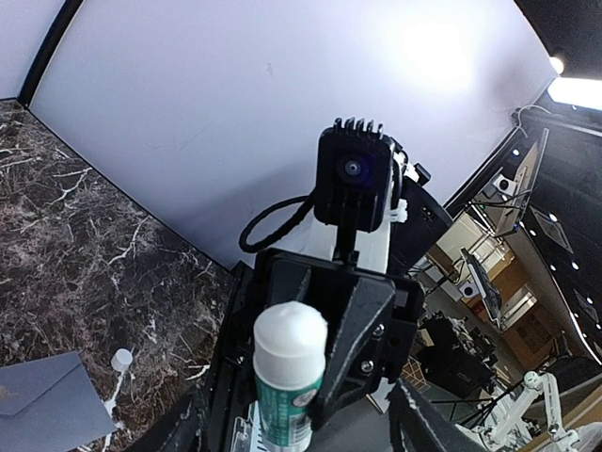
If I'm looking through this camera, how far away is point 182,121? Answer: I'd say 64.6 cm.
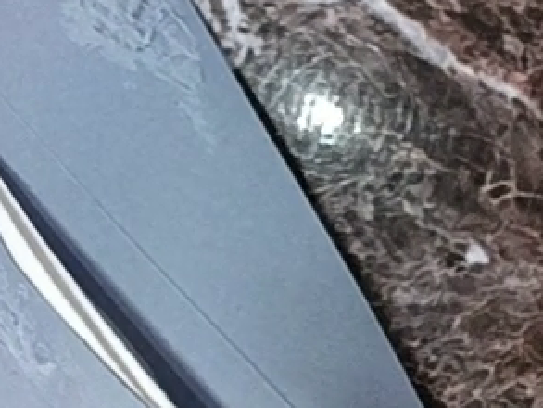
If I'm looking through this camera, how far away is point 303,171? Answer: I'd say 12.4 cm.
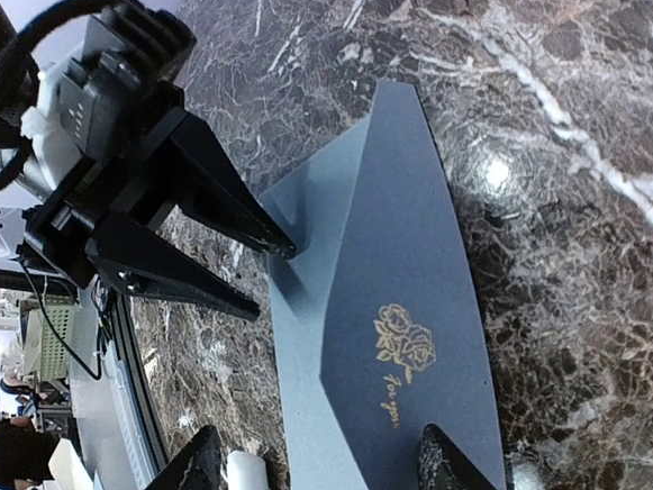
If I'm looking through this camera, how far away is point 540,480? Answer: I'd say 9.1 cm.
